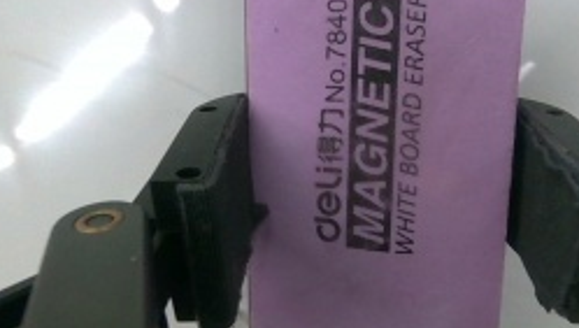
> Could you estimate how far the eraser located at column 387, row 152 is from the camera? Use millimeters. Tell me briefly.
Close to 92mm.
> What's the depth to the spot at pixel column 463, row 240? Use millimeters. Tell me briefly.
Looks like 92mm.
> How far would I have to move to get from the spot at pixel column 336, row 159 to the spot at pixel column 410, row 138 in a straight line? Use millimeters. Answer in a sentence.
They're about 15mm apart.
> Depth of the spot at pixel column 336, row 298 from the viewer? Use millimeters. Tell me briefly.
Approximately 101mm.
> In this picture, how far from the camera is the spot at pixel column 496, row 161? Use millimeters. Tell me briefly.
88mm.
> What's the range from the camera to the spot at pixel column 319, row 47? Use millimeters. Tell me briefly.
Close to 94mm.
